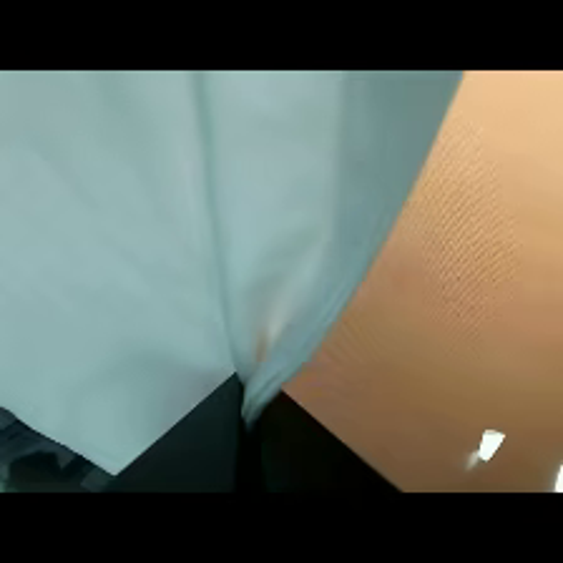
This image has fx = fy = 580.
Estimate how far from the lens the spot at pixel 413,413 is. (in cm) 18.2 cm
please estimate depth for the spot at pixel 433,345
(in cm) 16.5 cm
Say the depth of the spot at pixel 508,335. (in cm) 15.2 cm
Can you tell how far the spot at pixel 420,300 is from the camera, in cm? 16.0 cm
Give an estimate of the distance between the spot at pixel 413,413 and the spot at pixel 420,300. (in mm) 42 mm
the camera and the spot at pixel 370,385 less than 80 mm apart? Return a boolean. false
